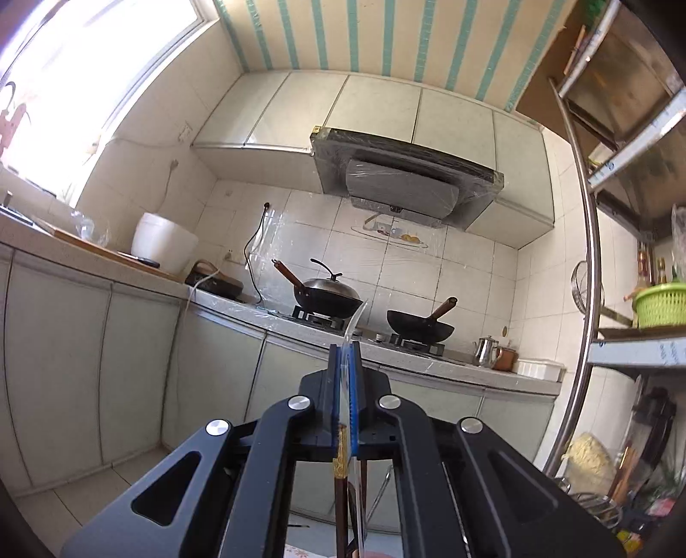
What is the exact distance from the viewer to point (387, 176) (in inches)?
47.80

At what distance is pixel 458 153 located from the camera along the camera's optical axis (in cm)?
111.7

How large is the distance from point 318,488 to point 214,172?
1889 mm

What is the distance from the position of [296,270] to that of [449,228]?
93.8cm

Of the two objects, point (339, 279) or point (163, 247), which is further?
point (339, 279)

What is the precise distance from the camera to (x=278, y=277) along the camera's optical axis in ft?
4.850

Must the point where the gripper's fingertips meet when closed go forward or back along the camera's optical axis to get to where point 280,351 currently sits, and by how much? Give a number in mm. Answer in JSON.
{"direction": "forward", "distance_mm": 713}

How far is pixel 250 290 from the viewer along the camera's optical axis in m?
1.460

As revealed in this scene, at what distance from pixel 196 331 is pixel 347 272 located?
86.0 centimetres

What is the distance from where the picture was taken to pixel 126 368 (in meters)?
0.610

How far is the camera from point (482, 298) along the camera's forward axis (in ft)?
4.547

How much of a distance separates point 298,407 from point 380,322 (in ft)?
4.433

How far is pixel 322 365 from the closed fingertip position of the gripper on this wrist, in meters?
0.736

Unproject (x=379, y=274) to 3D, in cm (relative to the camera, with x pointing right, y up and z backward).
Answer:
(19.9, 4.7, -144.9)

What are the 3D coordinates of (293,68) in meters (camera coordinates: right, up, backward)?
(-0.335, 1.423, -1.302)

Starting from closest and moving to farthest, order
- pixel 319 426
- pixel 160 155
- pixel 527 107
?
pixel 319 426
pixel 527 107
pixel 160 155

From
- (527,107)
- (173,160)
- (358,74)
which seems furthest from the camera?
(358,74)

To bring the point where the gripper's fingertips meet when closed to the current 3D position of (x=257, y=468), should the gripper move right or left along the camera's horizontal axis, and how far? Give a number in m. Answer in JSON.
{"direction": "left", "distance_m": 0.021}

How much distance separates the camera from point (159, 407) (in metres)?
0.799

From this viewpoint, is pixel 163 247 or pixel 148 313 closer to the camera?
pixel 148 313

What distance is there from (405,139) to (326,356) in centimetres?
105.9

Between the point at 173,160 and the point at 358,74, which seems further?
the point at 358,74

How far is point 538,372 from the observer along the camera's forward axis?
2.599 ft

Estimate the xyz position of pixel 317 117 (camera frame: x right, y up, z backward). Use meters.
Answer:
(-0.136, 0.874, -1.200)

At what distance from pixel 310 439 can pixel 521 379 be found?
1001mm

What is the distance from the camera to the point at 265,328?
0.854 meters

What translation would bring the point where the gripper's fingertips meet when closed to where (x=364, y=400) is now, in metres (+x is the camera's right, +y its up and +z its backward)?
(0.007, -0.004, 0.049)
